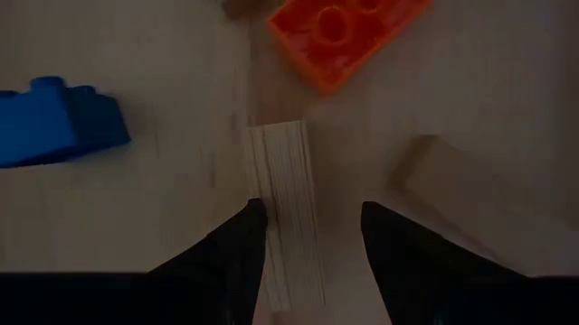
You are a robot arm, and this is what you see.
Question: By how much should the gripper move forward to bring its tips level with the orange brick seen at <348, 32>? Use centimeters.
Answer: 1.2cm.

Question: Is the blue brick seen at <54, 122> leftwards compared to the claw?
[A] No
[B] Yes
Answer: B

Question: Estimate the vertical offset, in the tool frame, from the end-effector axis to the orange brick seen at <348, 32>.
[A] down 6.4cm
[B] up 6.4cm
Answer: B

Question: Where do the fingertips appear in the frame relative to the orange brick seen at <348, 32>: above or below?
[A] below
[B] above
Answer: A

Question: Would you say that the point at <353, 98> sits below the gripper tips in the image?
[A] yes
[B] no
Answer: B

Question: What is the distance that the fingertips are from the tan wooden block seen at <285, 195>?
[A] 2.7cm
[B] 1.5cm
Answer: B

